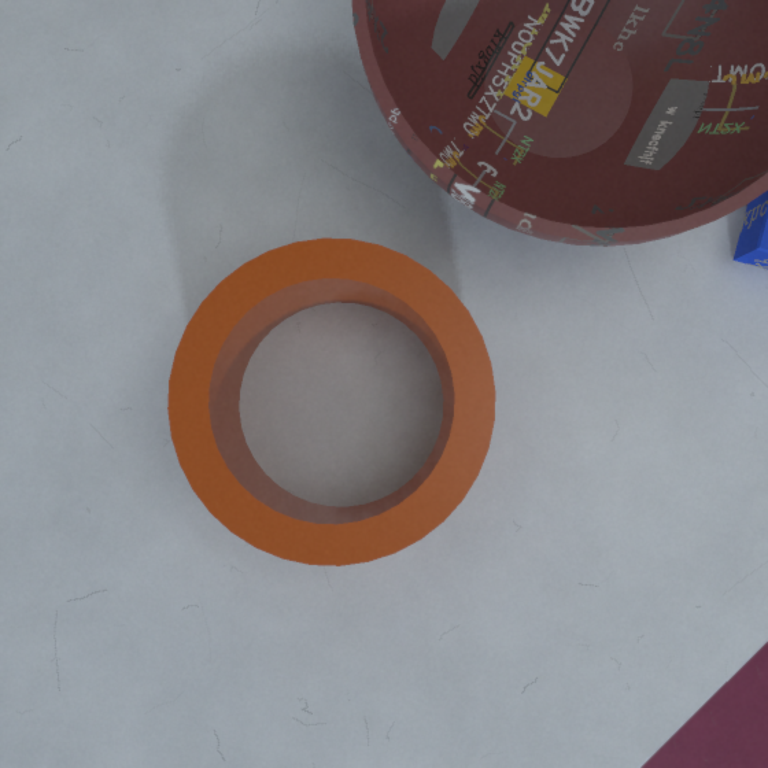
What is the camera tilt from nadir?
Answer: about 3°
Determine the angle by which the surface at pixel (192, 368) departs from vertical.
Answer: about 90°
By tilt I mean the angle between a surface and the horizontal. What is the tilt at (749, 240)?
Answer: about 90°
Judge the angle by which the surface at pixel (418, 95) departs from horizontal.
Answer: about 51°
